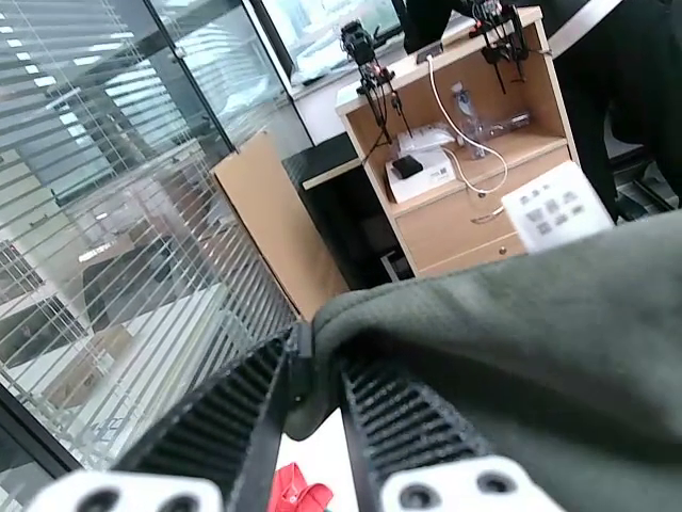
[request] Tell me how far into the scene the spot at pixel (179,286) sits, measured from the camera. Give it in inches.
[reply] 40.9
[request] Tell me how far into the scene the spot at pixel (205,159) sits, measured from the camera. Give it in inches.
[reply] 52.7
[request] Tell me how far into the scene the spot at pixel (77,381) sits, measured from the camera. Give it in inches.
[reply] 28.8
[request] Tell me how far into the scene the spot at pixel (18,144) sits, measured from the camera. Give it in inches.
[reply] 30.7
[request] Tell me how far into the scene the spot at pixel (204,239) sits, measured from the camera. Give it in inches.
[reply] 46.7
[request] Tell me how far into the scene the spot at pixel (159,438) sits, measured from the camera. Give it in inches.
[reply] 3.3
